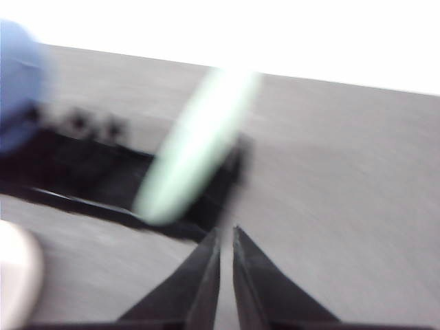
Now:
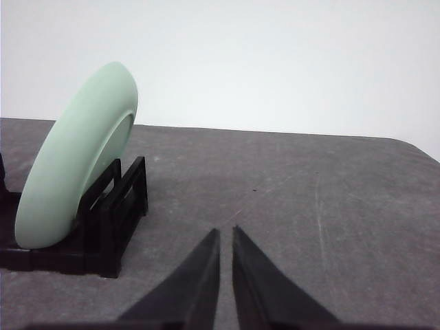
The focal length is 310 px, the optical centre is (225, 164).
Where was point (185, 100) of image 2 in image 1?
[291, 44]
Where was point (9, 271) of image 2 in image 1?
[133, 231]
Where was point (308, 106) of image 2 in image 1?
out of view
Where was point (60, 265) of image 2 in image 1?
[174, 234]
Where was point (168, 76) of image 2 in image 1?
[275, 16]
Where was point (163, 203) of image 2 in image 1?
[262, 175]
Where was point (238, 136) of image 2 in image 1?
[346, 91]
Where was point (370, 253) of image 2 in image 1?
out of view
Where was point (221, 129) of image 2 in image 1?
[327, 80]
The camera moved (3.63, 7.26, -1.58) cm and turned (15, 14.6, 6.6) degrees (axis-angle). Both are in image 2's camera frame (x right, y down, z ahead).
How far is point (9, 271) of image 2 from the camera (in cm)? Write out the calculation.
Match in image 1: (133, 231)
Lens distortion: small
With the camera's turn undone = (133, 231) rotated by (-15, -14.6, -6.6) degrees = (37, 357)
Parallax in y = 357 - 271 = 86 px
Pixels from centre = 357 - 164 = 193 px
Depth = (focal length · move down - pixels from centre · move ahead) / parallax = (310 · 7.26 - 193 · (-1.58)) / 86 = (2250.6 - (-304.94)) / 86 = 2555.54 / 86 = 29.7 cm
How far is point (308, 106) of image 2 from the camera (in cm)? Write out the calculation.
Match in image 1: out of view, so can't triangulate
Depth ≈ 71.8 cm
